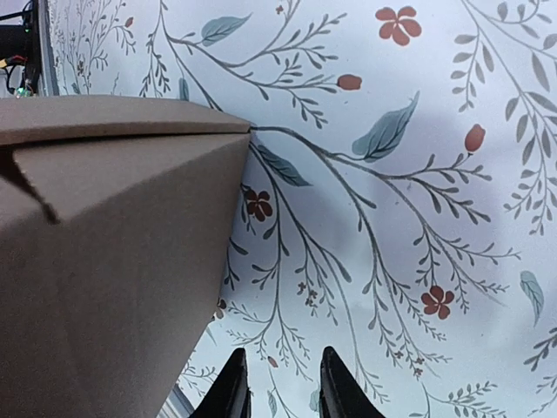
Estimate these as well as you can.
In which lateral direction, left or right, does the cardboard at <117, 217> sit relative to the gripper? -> Left
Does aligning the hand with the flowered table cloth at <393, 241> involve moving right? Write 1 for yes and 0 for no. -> 1
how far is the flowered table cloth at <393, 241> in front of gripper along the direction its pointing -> 28 millimeters
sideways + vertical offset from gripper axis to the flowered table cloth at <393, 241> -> Right: 42 millimeters, then up: 31 millimeters
